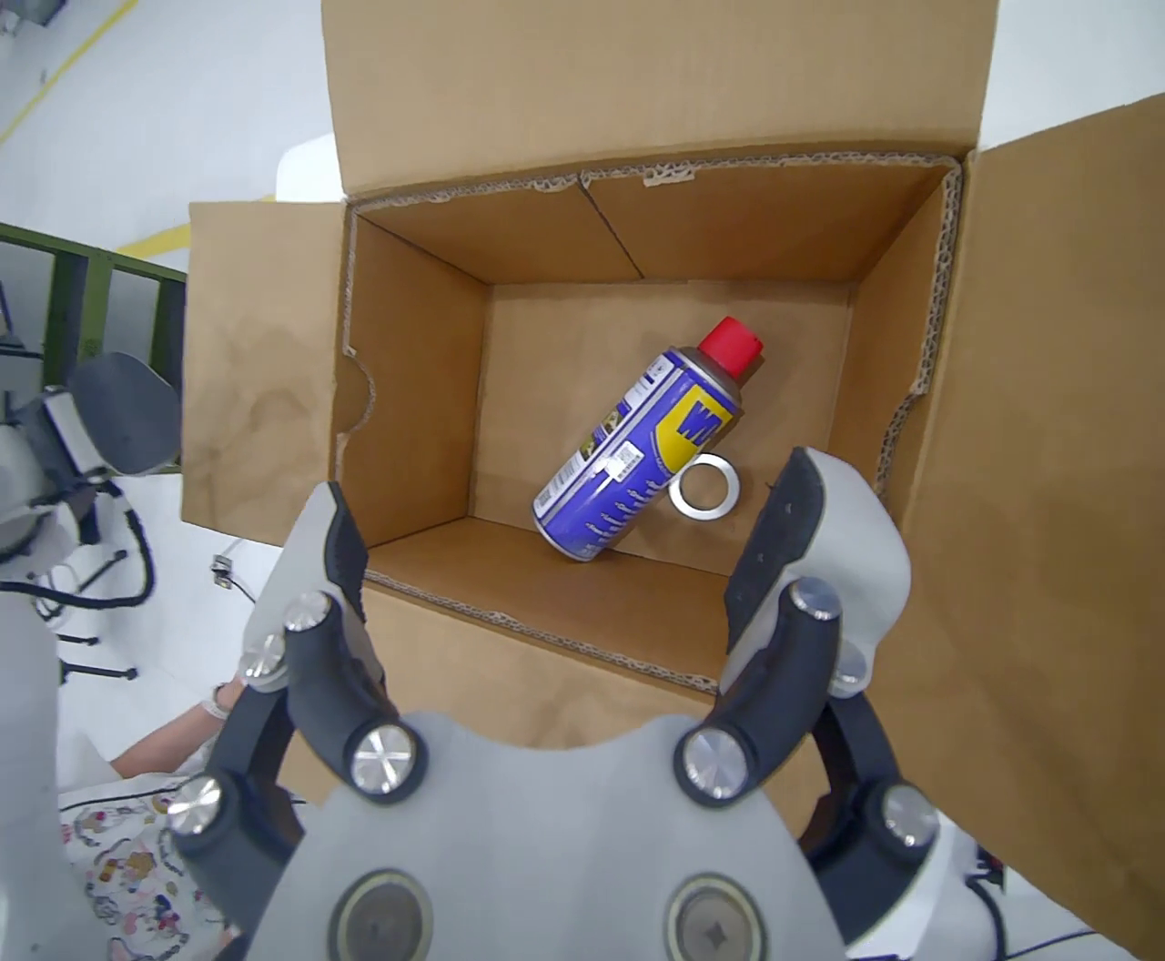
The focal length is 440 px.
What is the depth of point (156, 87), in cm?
181.9
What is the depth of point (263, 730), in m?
0.073
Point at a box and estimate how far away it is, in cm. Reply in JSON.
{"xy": [568, 191], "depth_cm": 21.4}
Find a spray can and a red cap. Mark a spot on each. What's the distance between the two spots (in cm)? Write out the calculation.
Spray can: pixel (685, 399), depth ≈ 27.2 cm
Red cap: pixel (730, 345), depth ≈ 27.4 cm
Gap across the image ≈ 4.6 cm
Depth gap = 27.4 - 27.2 = 0.2 cm
Straight-line distance = √(gap across the image² + depth gap²) = √(4.6² + 0.2²) = 4.6 cm
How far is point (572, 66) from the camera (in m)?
0.181
